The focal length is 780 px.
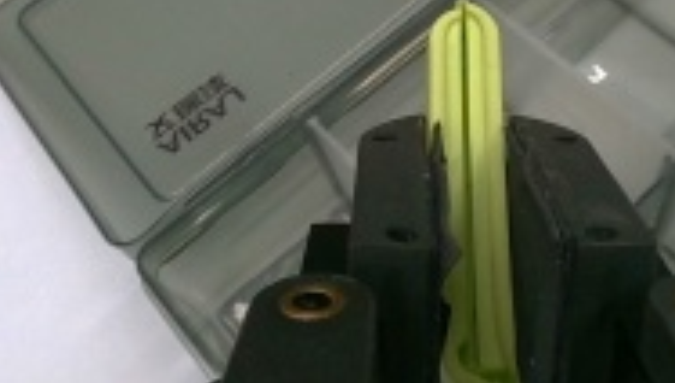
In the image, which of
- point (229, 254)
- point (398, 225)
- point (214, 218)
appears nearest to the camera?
point (398, 225)

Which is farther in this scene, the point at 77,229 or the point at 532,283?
the point at 77,229

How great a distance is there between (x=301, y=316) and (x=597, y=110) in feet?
0.373

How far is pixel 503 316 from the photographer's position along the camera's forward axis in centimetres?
9.4

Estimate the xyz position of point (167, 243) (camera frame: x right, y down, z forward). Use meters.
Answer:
(-0.036, 0.011, 0.172)

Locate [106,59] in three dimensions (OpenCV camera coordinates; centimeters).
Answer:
(-6.7, -3.8, 23.4)

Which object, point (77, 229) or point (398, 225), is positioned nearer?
point (398, 225)

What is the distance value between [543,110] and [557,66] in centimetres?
2.0

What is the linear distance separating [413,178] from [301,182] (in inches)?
4.32

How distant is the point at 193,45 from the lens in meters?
0.232

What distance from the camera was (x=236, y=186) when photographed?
0.576 ft

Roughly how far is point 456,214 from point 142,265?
0.096 m

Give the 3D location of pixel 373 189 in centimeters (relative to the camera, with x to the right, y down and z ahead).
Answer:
(0.4, 0.0, 8.7)

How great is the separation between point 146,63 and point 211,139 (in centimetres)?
4.6

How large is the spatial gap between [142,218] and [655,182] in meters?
0.119

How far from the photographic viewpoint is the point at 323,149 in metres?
0.179

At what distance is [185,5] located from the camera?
240 millimetres

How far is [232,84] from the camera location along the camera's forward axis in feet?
0.722

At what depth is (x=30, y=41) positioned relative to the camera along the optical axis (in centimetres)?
24.2

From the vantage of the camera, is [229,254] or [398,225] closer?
[398,225]

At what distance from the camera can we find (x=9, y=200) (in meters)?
0.231

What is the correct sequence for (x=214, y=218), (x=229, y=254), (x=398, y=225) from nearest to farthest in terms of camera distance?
(x=398, y=225) → (x=214, y=218) → (x=229, y=254)

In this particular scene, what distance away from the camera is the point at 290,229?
20.3 cm
